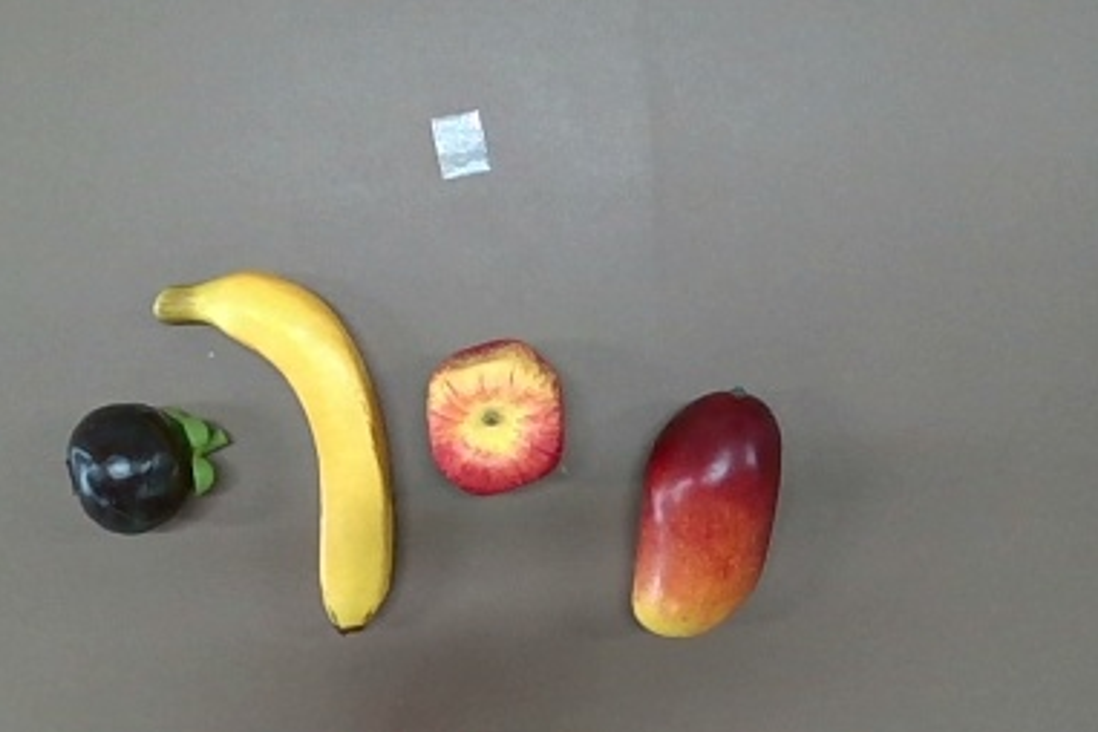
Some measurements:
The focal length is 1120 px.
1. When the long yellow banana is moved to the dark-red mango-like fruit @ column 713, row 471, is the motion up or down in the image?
down
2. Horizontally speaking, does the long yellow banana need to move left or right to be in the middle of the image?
right
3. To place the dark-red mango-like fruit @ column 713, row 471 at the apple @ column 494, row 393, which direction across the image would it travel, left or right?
left
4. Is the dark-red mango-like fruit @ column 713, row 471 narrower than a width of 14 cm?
Yes.
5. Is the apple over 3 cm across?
Yes.
